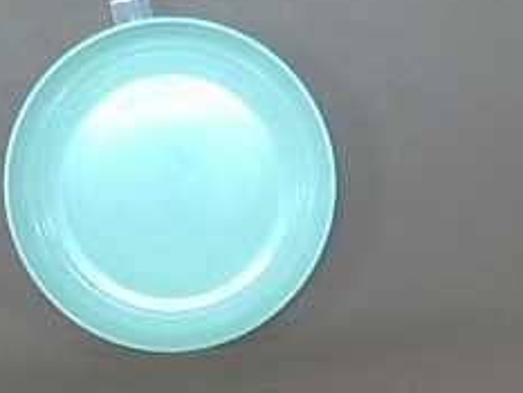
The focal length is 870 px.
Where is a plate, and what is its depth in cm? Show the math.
Position in the image: (167, 156)
Opposite edges: (170, 19), (170, 351)
Size in the image = 351 - 19 = 332 px
True size ≈ 19.8 cm
Depth = focal length * true size / size in the image = 870 * 19.8 / 332 = 51.9 cm
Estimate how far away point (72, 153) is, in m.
0.53
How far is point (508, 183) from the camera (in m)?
0.53
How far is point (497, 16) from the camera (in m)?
0.52
